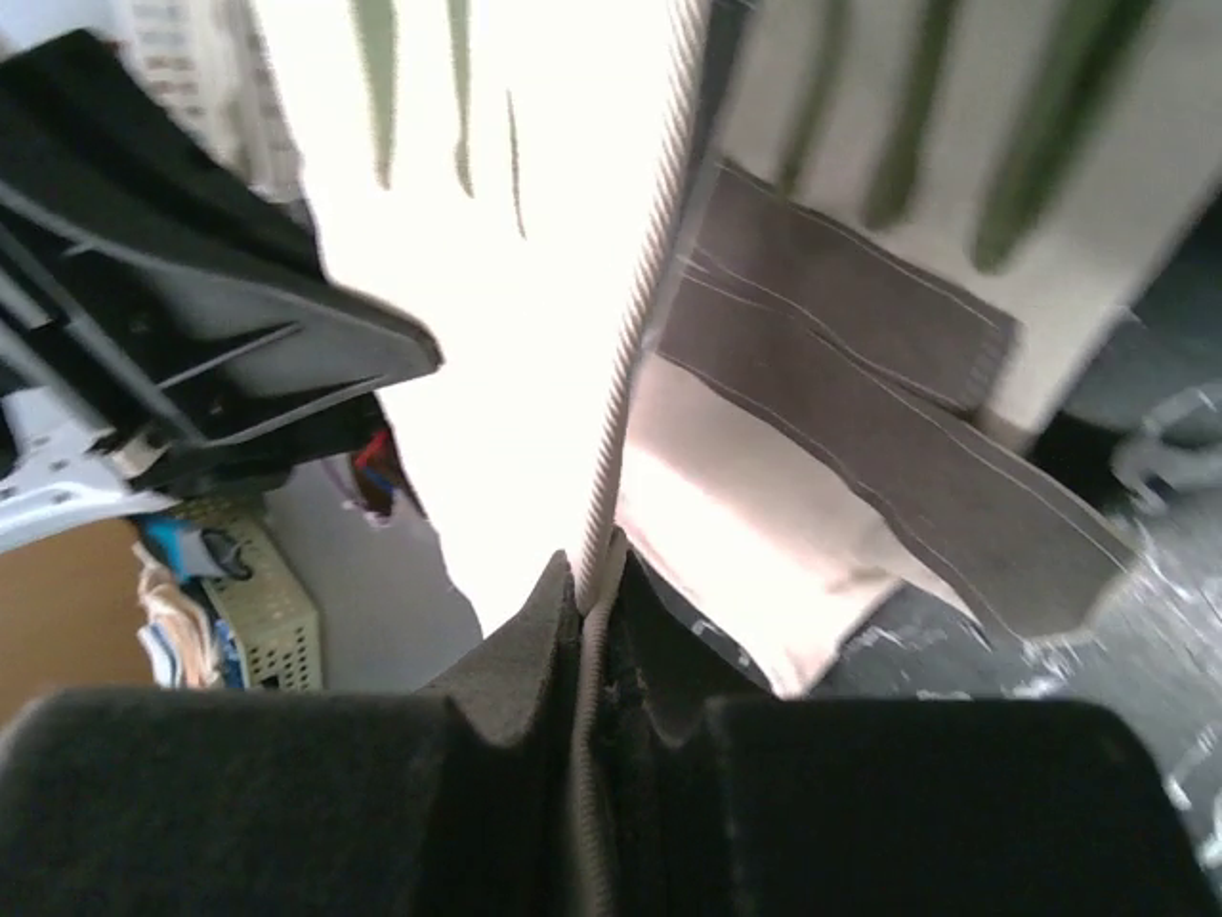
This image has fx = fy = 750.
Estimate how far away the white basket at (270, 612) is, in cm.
71.4
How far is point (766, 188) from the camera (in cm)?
24.9
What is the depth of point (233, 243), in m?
0.19
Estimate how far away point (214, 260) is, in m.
0.18
